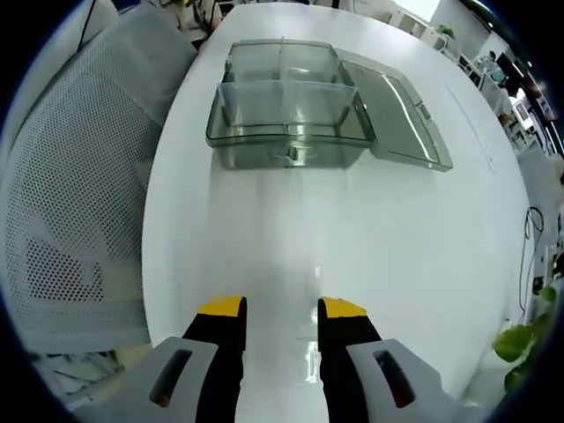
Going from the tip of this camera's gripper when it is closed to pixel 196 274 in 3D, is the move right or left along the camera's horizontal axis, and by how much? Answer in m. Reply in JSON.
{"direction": "left", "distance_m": 0.071}

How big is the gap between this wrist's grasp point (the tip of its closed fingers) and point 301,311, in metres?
0.015

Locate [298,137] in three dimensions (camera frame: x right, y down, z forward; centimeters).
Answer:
(1.0, -4.9, 10.7)

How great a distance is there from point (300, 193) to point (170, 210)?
4.43 inches

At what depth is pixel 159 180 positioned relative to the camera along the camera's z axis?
14.7 centimetres

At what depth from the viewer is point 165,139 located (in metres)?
0.158

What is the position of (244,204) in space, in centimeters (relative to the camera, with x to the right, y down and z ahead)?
(-3.0, -1.0, 14.5)

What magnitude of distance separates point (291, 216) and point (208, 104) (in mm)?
157

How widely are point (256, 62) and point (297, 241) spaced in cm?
21.4

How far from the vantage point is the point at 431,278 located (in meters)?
0.135

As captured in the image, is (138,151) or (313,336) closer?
(313,336)

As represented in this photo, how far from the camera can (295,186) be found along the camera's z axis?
5.91 inches

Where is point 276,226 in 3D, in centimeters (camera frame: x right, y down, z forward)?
(-0.5, 0.8, 14.2)

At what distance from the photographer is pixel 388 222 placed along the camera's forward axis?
0.147m

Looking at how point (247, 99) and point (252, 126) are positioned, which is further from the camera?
point (252, 126)

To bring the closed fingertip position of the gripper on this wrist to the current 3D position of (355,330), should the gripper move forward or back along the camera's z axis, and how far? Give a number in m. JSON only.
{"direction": "back", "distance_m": 0.056}

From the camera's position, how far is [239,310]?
0.086 meters

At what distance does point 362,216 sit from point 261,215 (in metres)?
0.084

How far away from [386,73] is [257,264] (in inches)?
11.12

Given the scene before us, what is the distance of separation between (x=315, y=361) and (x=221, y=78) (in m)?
0.320

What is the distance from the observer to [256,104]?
0.447 ft

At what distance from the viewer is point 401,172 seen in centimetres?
16.0

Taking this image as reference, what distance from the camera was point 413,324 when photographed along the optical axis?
124 mm

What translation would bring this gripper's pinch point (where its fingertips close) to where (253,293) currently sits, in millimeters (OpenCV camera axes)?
(-26, -4, 4)

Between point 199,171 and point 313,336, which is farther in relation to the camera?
point 199,171
